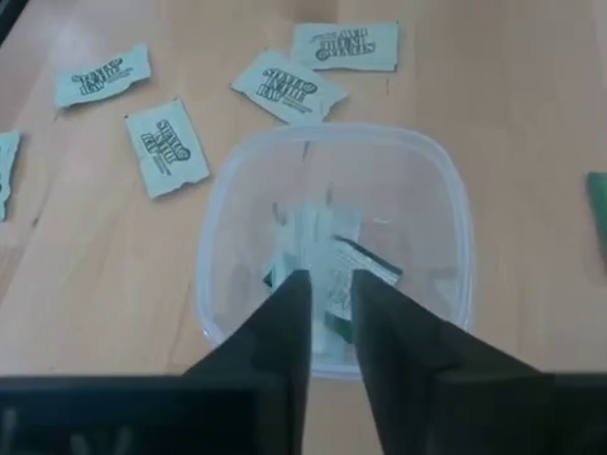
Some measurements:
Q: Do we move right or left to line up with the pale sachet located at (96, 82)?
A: Left.
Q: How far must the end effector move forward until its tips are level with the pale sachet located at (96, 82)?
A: 16.8 cm.
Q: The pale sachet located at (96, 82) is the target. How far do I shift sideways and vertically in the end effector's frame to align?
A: Left: 13.0 cm, then up: 5.1 cm.
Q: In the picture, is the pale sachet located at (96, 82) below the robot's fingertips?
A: No.
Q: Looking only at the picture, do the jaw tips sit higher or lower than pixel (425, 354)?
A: Higher.
